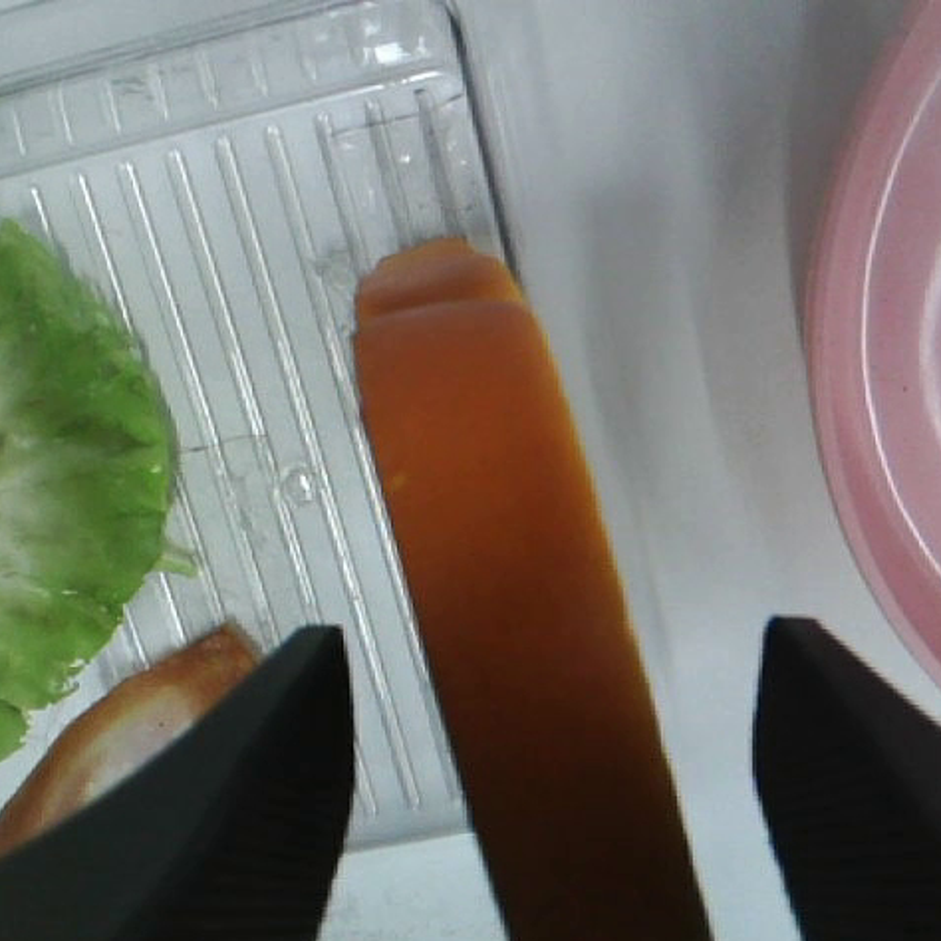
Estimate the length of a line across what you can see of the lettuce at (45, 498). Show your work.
Actual size: about 9.9 cm
Endpoints: (45, 247), (45, 705)
Apparent size = 705 - 247 = 458 px
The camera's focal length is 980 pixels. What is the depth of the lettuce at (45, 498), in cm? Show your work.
Distance from the camera = focal length * actual size / apparent size = 980 * 9.9 / 458 = 21.2 cm
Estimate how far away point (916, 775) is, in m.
0.083
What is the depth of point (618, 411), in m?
0.217
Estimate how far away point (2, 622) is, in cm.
20.4
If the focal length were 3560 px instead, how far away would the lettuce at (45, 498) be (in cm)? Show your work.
Distance from the camera = focal length * actual size / apparent size = 3560 * 9.9 / 458 = 77.0 cm
